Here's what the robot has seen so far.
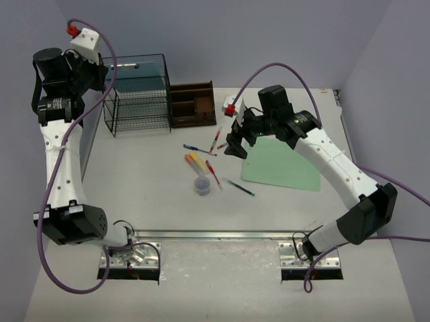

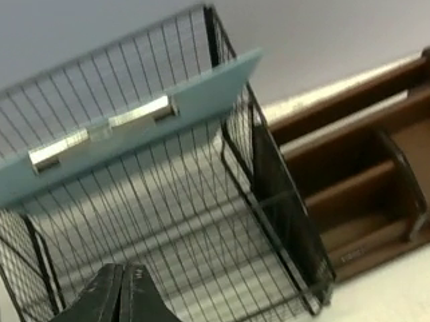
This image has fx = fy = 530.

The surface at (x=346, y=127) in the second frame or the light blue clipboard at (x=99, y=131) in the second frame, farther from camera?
The surface at (x=346, y=127) in the second frame is the farther one.
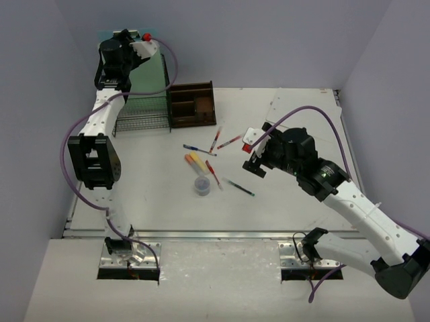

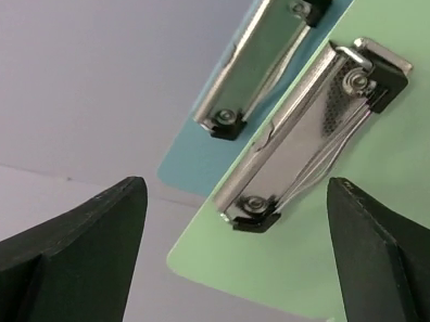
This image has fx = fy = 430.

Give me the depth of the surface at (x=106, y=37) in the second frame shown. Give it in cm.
The camera is 51.6cm from the surface at (x=106, y=37) in the second frame shown.
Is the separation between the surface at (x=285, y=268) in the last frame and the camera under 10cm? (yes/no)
no
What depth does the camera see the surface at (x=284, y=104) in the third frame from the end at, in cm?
Roughly 69.1cm from the viewpoint.
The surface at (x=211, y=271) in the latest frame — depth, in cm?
Maybe 20.0cm.
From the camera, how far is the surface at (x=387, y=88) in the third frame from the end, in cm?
That's 53.1cm.
